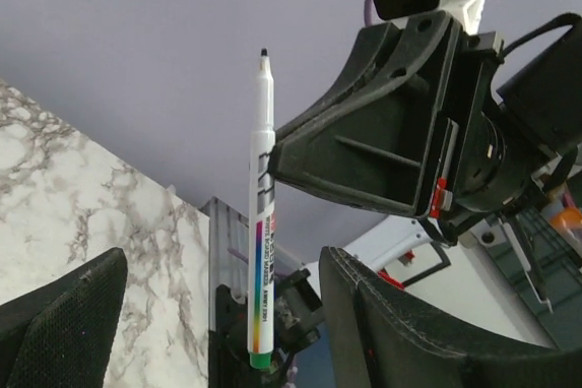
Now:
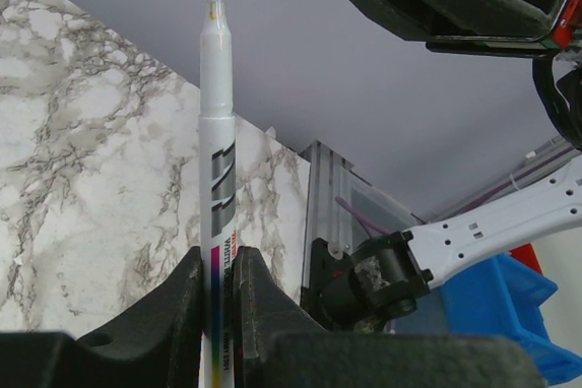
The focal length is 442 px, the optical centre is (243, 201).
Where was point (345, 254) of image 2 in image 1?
[247, 298]
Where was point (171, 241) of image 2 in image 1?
hidden
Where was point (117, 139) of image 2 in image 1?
[22, 190]
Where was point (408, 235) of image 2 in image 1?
[306, 272]
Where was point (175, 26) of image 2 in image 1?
[79, 89]
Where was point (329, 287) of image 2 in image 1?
[234, 329]
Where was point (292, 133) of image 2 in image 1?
[191, 190]
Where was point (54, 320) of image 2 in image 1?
out of view
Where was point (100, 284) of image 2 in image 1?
hidden
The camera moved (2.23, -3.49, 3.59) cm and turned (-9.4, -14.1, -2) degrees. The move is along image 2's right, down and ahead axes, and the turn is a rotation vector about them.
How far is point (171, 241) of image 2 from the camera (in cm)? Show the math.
Match in image 1: hidden, so can't triangulate
Depth: about 48.7 cm
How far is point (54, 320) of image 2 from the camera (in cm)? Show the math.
Match in image 1: out of view, so can't triangulate
Depth: about 37.2 cm
